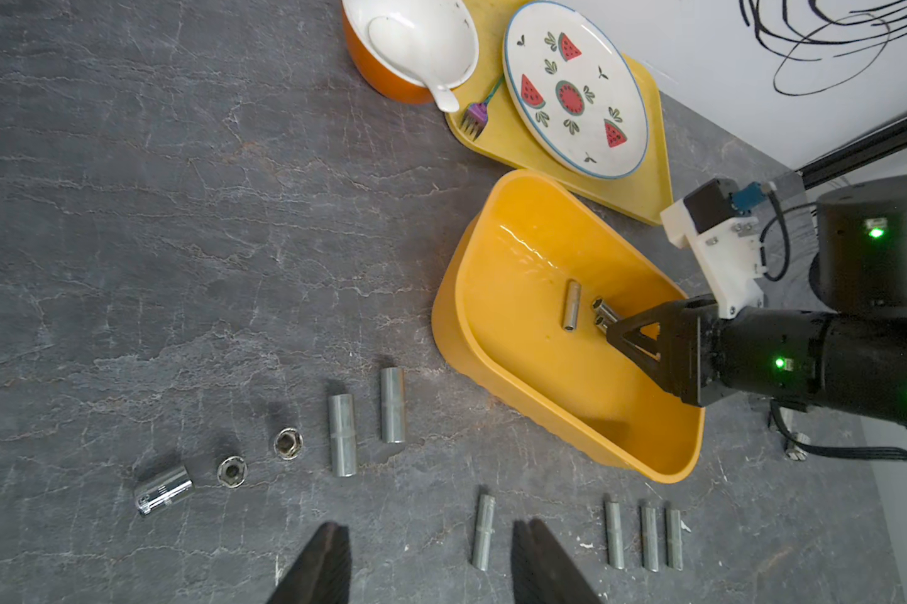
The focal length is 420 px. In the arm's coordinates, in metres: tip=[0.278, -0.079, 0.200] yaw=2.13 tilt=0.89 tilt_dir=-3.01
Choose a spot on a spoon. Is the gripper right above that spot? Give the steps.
Spoon: at (397, 45)
Spot straight below the gripper: (286, 482)
Error right in the picture ≈ 0.058 m
Error up in the picture ≈ 0.334 m
Picture right, in the arm's axes = (cos(yaw), sin(yaw)) = (cos(2.13), sin(2.13)) = (-0.531, 0.848)
Picture up, in the arm's axes = (-sin(yaw), cos(yaw)) = (-0.848, -0.531)
Move = error right × picture right + error up × picture up = 0.058 × (-0.531, 0.848) + 0.334 × (-0.848, -0.531) = (-0.314, -0.128) m
Goal = tip + move = (0.278, -0.079) + (-0.314, -0.128) = (-0.036, -0.207) m
Distance to move = √((-0.314)² + (-0.128)²) = 0.339 m
Lined up (within 0.02 m)? 0.339 ≥ 0.02, so no
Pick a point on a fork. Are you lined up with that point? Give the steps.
Fork: at (476, 117)
Spot straight below the gripper: (286, 482)
Error right in the picture ≈ 0.141 m
Error up in the picture ≈ 0.297 m
Picture right, in the arm's axes = (cos(yaw), sin(yaw)) = (cos(2.13), sin(2.13)) = (-0.531, 0.848)
Picture up, in the arm's axes = (-sin(yaw), cos(yaw)) = (-0.848, -0.531)
Move = error right × picture right + error up × picture up = 0.141 × (-0.531, 0.848) + 0.297 × (-0.848, -0.531) = (-0.327, -0.038) m
Goal = tip + move = (0.278, -0.079) + (-0.327, -0.038) = (-0.049, -0.117) m
Distance to move = √((-0.327)² + (-0.038)²) = 0.329 m
Lined up (within 0.02 m)? 0.329 ≥ 0.02, so no
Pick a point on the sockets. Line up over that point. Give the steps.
Sockets: at (571, 304)
Spot straight below the gripper: (286, 482)
Error right in the picture ≈ 0.237 m
Error up in the picture ≈ 0.135 m
Picture right, in the arm's axes = (cos(yaw), sin(yaw)) = (cos(2.13), sin(2.13)) = (-0.531, 0.848)
Picture up, in the arm's axes = (-sin(yaw), cos(yaw)) = (-0.848, -0.531)
Move = error right × picture right + error up × picture up = 0.237 × (-0.531, 0.848) + 0.135 × (-0.848, -0.531) = (-0.240, 0.129) m
Goal = tip + move = (0.278, -0.079) + (-0.240, 0.129) = (0.038, 0.050) m
Distance to move = √((-0.240)² + 0.129²) = 0.272 m
Lined up before moving (within 0.02 m)? 0.272 ≥ 0.02, so no
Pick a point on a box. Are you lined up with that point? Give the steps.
Box: at (516, 257)
Spot straight below the gripper: (286, 482)
Error right in the picture ≈ 0.182 m
Error up in the picture ≈ 0.172 m
Picture right, in the arm's axes = (cos(yaw), sin(yaw)) = (cos(2.13), sin(2.13)) = (-0.531, 0.848)
Picture up, in the arm's axes = (-sin(yaw), cos(yaw)) = (-0.848, -0.531)
Move = error right × picture right + error up × picture up = 0.182 × (-0.531, 0.848) + 0.172 × (-0.848, -0.531) = (-0.242, 0.063) m
Goal = tip + move = (0.278, -0.079) + (-0.242, 0.063) = (0.036, -0.016) m
Distance to move = √((-0.242)² + 0.063²) = 0.250 m
Lined up (within 0.02 m)? 0.250 ≥ 0.02, so no
